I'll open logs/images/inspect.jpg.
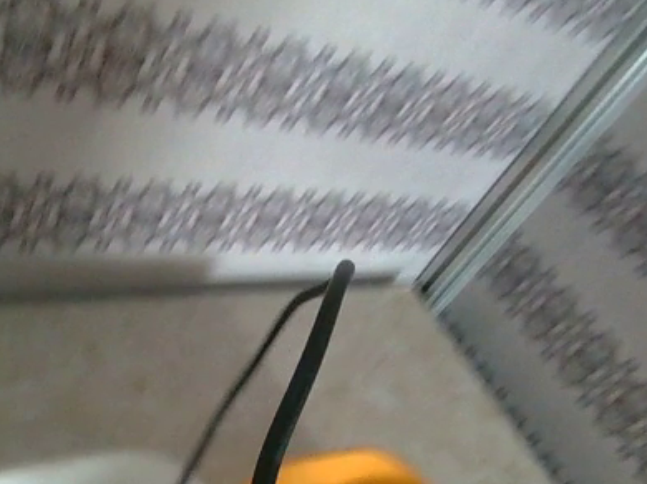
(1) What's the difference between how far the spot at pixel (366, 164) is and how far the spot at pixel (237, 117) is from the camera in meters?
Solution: Close to 0.12 m.
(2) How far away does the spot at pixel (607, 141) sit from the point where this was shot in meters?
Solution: Approximately 0.67 m.
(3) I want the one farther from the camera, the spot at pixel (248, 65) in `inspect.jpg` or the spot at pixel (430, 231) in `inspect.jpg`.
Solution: Probably the spot at pixel (430, 231) in `inspect.jpg`.
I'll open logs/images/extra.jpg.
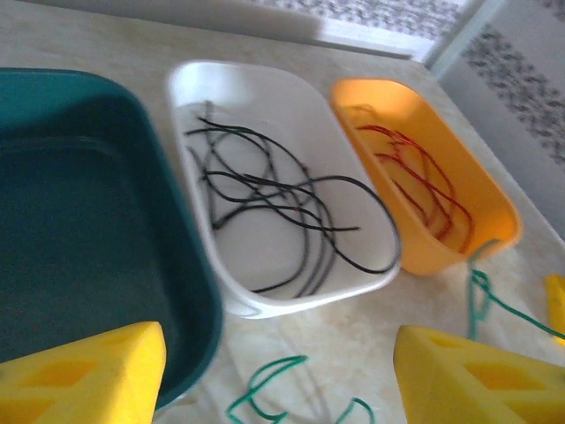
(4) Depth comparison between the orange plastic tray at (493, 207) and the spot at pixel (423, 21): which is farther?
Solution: I think the spot at pixel (423, 21).
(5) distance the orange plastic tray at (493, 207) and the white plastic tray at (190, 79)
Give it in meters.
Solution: roughly 0.36 m
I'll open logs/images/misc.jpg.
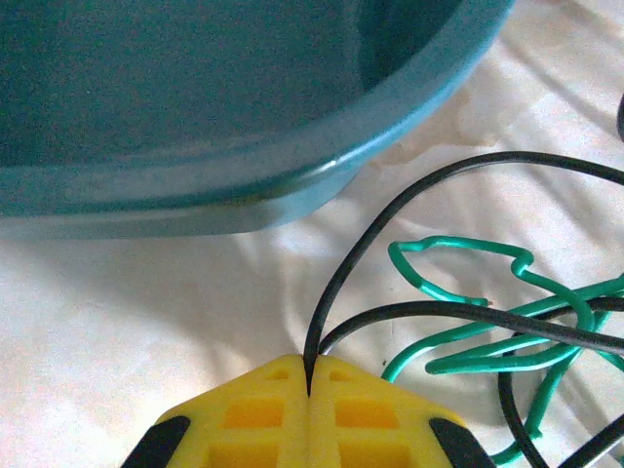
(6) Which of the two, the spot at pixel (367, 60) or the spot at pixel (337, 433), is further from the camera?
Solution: I think the spot at pixel (367, 60).
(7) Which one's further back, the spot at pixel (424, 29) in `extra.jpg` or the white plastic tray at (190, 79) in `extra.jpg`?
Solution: The spot at pixel (424, 29) in `extra.jpg` is farther.
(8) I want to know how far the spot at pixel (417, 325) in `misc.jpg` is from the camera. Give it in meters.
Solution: It's 0.10 m away.
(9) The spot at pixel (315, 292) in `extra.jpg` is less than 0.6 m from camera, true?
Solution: Yep.
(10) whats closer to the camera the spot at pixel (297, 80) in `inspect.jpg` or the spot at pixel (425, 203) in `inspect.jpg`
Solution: The spot at pixel (297, 80) in `inspect.jpg` is nearer the lens.
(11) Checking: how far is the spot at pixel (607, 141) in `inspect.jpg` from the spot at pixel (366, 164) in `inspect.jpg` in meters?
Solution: ~0.25 m
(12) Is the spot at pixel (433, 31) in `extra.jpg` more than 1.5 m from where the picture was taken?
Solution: Nope.
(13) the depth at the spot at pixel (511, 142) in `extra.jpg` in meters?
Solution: Maybe 0.62 m.
